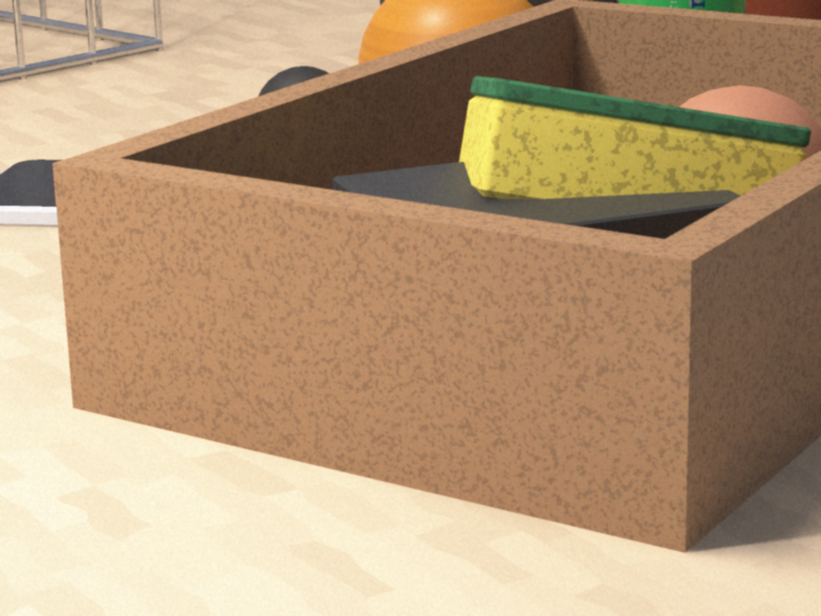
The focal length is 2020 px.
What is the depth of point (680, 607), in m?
0.468
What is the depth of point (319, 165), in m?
0.665
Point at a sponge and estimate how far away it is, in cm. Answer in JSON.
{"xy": [613, 145], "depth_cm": 58.3}
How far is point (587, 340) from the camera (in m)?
0.494
